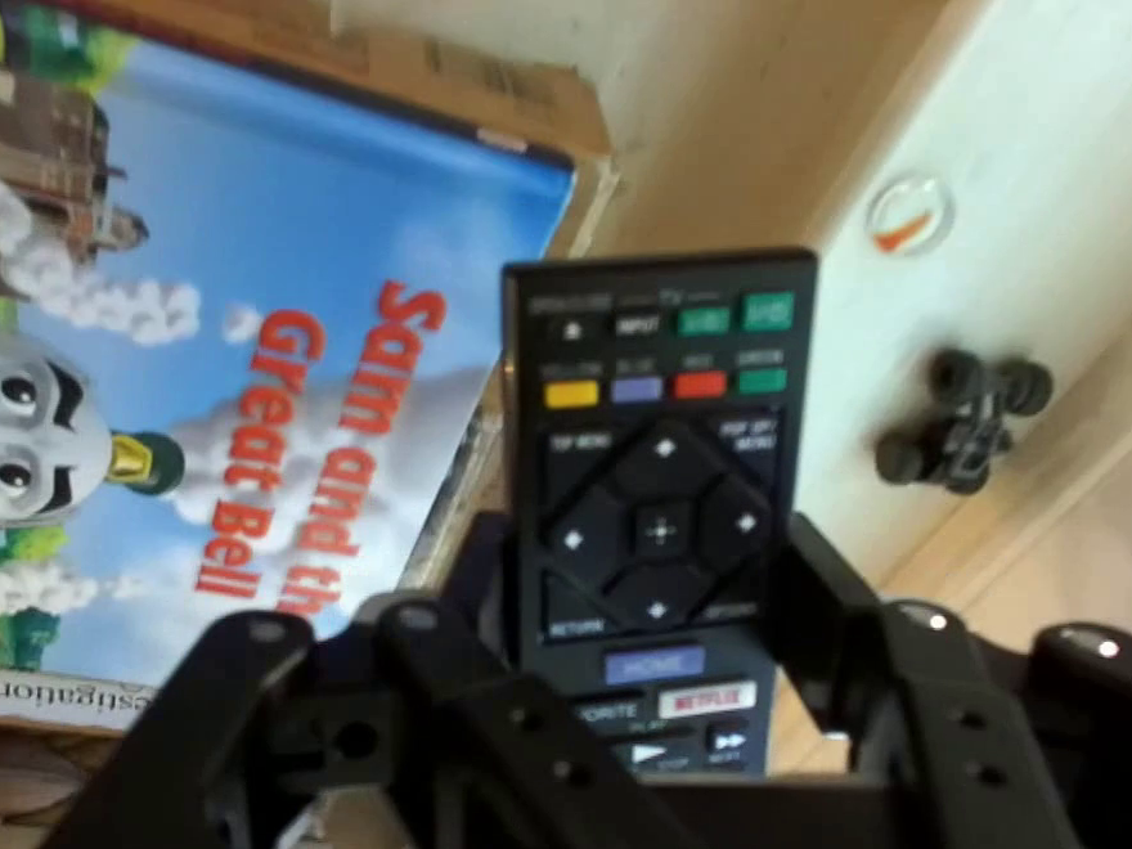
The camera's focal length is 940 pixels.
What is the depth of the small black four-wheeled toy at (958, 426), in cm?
21.6
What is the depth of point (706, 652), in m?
0.151
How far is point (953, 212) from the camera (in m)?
0.197
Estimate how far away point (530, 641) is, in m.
0.147
